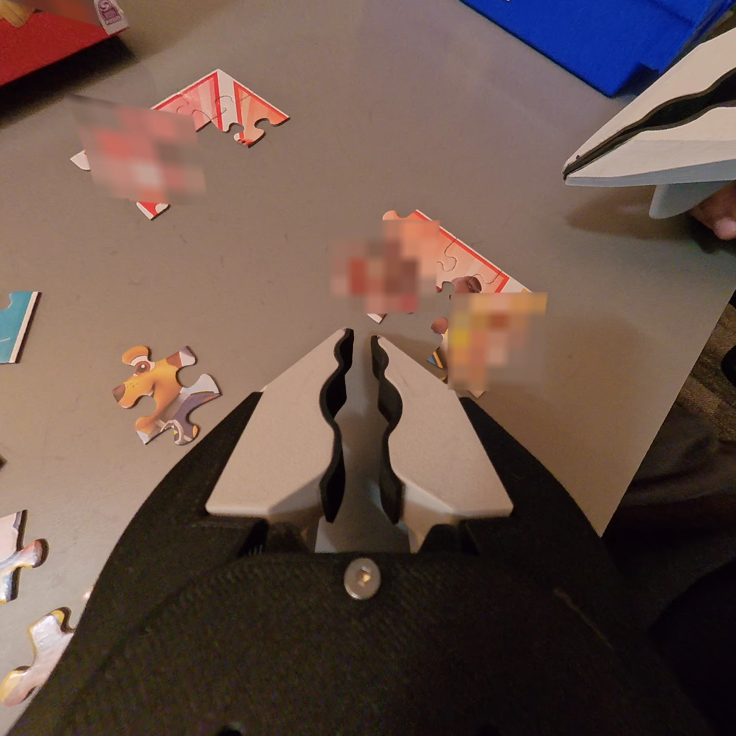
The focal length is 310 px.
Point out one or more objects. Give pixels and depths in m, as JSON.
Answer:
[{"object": "grey table", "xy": [278, 247], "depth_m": 0.180}]

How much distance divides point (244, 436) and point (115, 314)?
13.3 centimetres

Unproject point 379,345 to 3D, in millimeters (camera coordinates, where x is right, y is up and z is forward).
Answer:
(5, 9, 123)

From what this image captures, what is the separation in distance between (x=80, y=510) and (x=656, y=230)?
36.2 cm

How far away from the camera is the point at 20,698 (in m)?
0.112

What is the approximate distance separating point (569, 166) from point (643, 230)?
10.8 centimetres

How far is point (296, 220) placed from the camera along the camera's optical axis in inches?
7.34

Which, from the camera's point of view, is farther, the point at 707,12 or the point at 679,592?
the point at 707,12

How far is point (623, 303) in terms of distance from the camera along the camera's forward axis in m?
0.189

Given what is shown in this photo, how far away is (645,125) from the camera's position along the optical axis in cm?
13.4

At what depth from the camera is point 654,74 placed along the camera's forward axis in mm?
260

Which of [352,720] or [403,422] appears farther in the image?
[403,422]

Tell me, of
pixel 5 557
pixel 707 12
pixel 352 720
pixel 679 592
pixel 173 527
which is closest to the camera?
pixel 352 720

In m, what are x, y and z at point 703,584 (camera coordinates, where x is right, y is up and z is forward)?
(0.170, -0.110, 0.157)

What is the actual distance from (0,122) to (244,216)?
160 millimetres

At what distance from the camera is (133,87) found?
20.6 centimetres

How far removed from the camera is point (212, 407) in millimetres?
150

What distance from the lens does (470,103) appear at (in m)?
0.231
